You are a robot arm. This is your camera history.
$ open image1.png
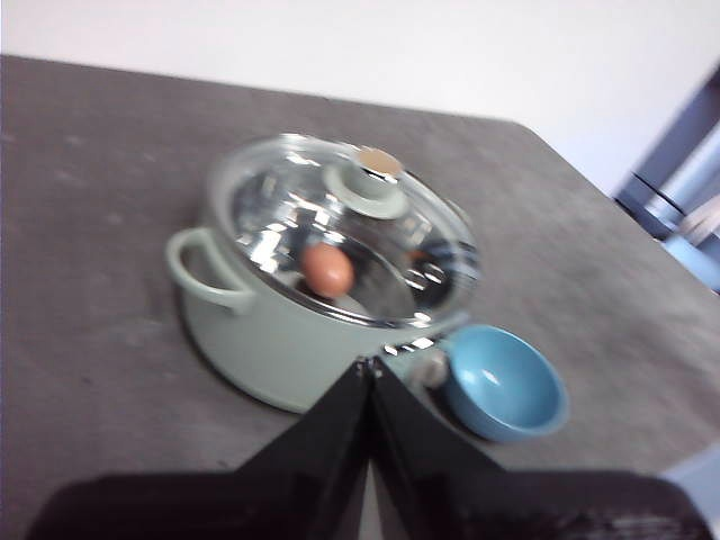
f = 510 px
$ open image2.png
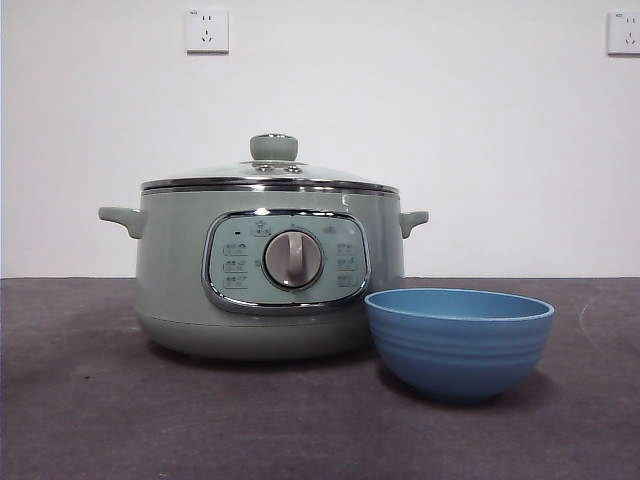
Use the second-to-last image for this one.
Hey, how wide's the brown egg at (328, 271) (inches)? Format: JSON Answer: {"answer_in": 1.7}
